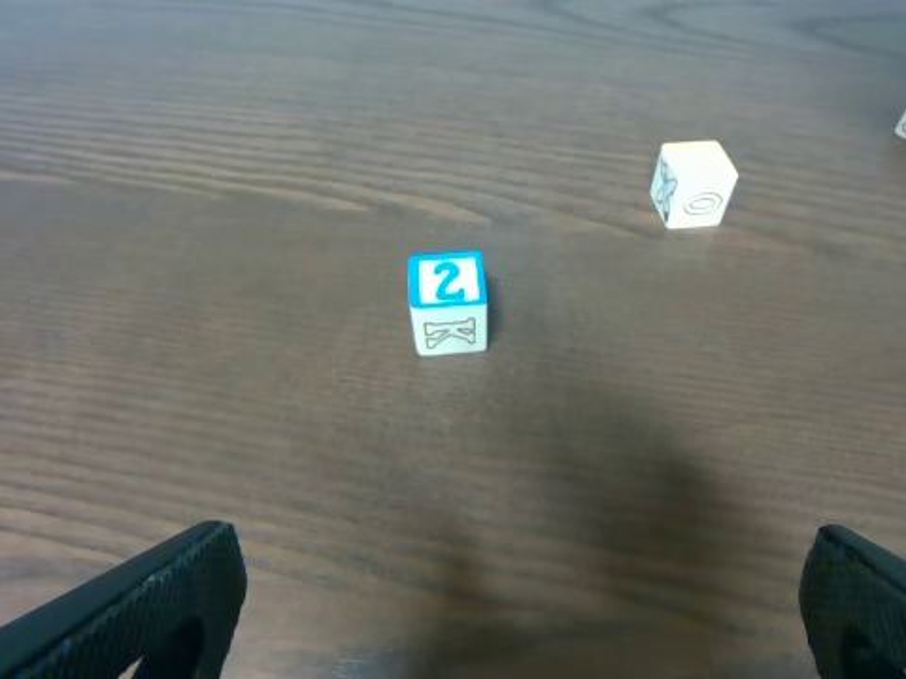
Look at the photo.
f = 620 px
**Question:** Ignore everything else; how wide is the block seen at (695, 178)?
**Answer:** 1.6 inches

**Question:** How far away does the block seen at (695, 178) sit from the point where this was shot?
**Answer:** 11.4 inches

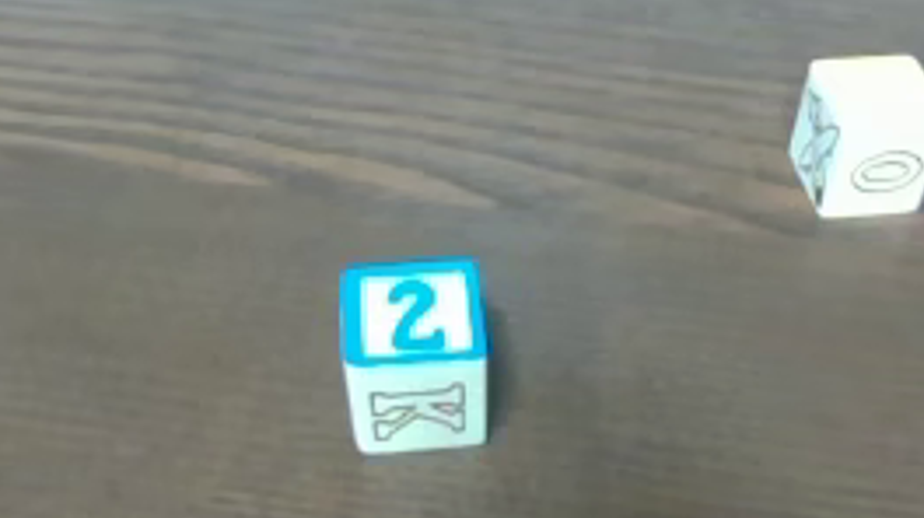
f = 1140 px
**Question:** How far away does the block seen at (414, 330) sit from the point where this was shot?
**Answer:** 9.3 inches

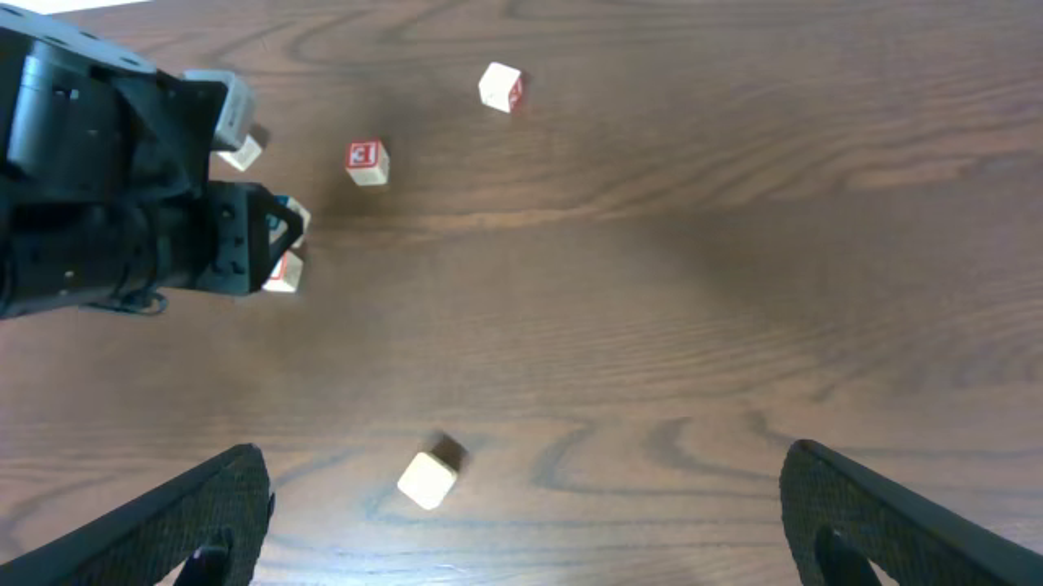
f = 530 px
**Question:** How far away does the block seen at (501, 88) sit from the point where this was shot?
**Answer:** 19.4 inches

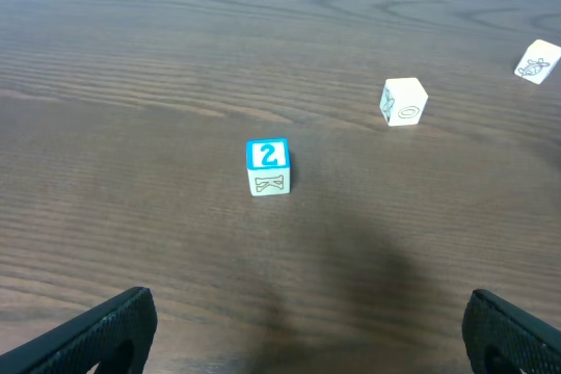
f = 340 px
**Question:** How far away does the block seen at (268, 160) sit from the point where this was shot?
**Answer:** 9.3 inches

